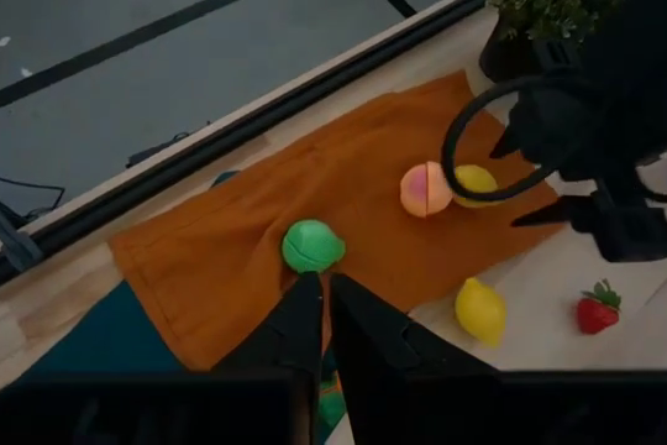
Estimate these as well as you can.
What is the fingertip distance to the green fruit? In inches, please. Answer in a sentence.
Measured at the fingertips, my distance to the green fruit is 9.6 inches.

Along the approach direction, how far is the orange cloth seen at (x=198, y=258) past the fingertips? In inches, please. Answer in a sentence.
In the gripper's forward direction, the gap from the tips to the orange cloth measures 9.6 inches.

Measure how far the lemon seen at (x=481, y=314) is from the gripper's fingertips. In inches, please. Answer in a sentence.
The gap between the jaw tips and the lemon seen at (x=481, y=314) is about 11.9 inches.

Give the lateral move that would center the gripper on the orange cloth. In inches, please. Answer in a sentence.
The horizontal offset in the image from the tool tip to the orange cloth is 3.8 inches left.

